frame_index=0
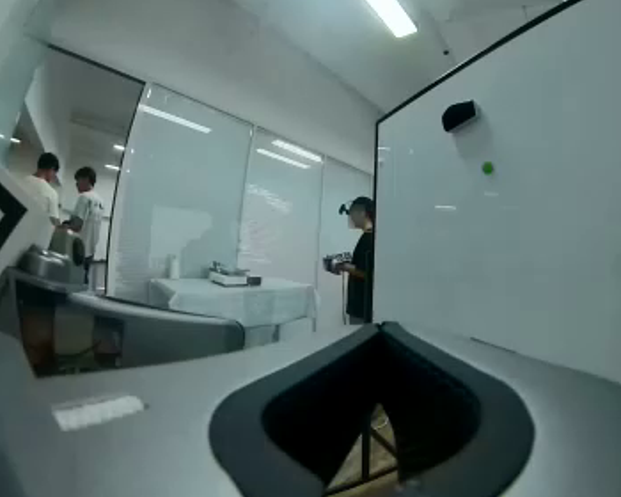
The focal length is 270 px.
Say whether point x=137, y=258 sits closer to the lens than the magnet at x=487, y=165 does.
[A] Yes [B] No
[B] No
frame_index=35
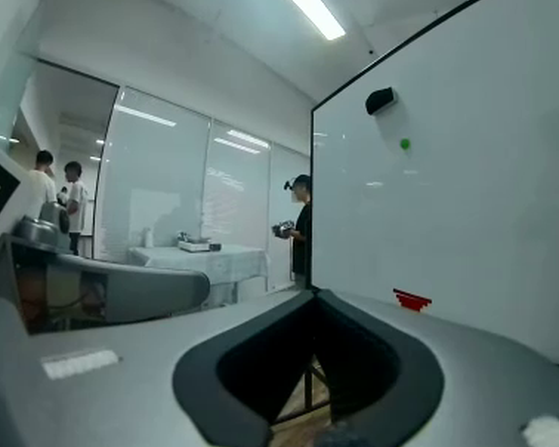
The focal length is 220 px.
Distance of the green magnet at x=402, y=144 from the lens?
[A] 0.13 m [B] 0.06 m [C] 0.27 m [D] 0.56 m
[D] 0.56 m
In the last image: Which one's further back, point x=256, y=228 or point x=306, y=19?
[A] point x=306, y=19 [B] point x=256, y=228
[B] point x=256, y=228
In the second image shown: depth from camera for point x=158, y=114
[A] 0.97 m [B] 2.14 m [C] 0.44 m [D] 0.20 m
[B] 2.14 m
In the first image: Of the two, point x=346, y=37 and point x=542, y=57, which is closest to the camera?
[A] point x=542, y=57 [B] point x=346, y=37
[A] point x=542, y=57
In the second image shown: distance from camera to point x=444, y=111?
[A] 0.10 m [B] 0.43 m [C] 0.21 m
[B] 0.43 m
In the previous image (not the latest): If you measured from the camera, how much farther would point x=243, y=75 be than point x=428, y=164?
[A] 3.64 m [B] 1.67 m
[B] 1.67 m
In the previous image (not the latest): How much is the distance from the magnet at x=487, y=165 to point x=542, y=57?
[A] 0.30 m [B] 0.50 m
[A] 0.30 m
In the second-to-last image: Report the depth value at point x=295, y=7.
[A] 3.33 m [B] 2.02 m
[B] 2.02 m
